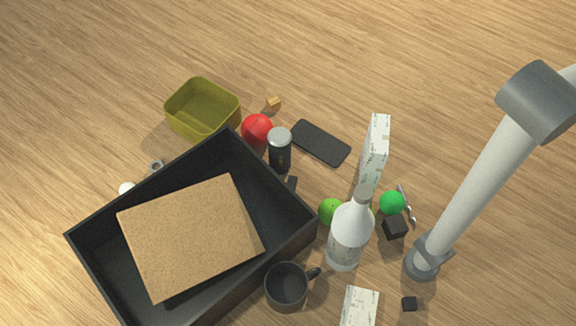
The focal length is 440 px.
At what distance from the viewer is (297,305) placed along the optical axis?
33.27 inches

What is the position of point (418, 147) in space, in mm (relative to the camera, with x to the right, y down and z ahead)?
(325, -40, 1093)

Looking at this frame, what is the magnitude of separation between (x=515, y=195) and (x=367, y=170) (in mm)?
374

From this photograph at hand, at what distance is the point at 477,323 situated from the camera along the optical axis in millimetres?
878

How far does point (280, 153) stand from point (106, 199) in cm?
42.2

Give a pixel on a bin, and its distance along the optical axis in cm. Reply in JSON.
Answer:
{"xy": [201, 109], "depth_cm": 114.4}

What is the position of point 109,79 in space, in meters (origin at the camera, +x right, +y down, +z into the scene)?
(-0.489, -0.230, 1.199)

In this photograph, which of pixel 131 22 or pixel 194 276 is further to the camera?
pixel 131 22

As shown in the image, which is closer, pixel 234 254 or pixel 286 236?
pixel 234 254

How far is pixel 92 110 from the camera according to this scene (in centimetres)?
114.4

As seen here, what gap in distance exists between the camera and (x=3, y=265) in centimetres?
93.2

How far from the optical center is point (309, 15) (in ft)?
4.380

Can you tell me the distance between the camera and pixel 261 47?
126.5 cm

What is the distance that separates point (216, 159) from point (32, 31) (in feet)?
2.439

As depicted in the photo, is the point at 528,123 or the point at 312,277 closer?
the point at 528,123

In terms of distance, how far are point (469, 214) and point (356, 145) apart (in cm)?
49.9

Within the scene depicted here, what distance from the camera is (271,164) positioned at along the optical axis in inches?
40.10

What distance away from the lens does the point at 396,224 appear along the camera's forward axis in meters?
0.943

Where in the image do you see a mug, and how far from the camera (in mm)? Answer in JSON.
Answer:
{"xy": [288, 286], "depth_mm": 910}

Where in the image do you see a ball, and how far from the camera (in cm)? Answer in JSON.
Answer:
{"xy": [392, 202], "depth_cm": 95.5}
